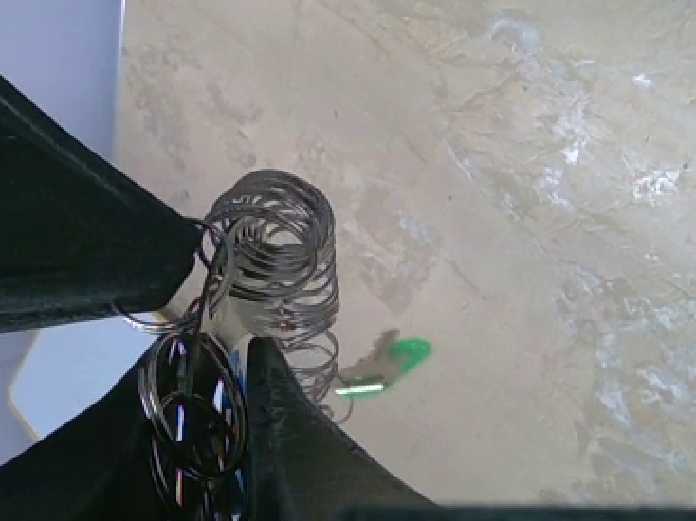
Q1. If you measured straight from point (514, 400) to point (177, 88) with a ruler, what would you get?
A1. ~0.394 metres

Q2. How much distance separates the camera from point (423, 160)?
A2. ~0.486 metres

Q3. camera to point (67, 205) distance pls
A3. ~0.114 metres

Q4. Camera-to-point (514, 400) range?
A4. ~0.497 metres

